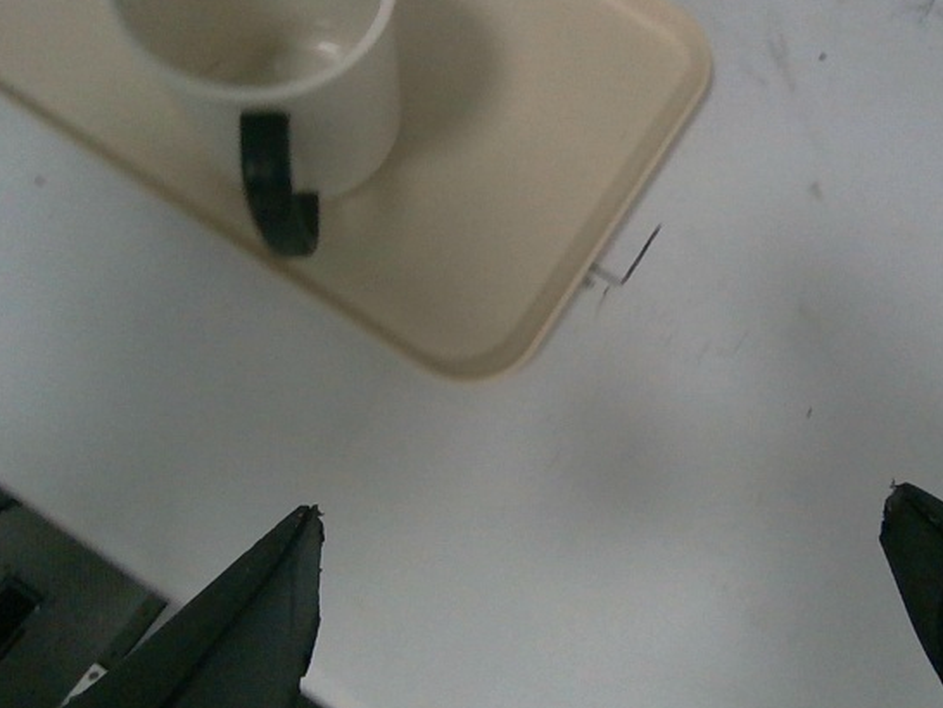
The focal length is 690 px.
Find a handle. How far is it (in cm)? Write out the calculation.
Location: (280, 194)
Opposite edges: (253, 113), (301, 256)
Span in the image = √((301 − 253)² + (256 − 113)²) = 151 px
Actual span ≈ 5.4 cm
Depth = focal length × actual span / span in the image = 690 × 5.4 / 151 = 24.7 cm
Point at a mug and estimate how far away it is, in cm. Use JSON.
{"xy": [259, 54], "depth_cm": 31.7}
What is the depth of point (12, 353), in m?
0.280
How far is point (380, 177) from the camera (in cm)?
31.2
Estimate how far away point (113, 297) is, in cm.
29.0
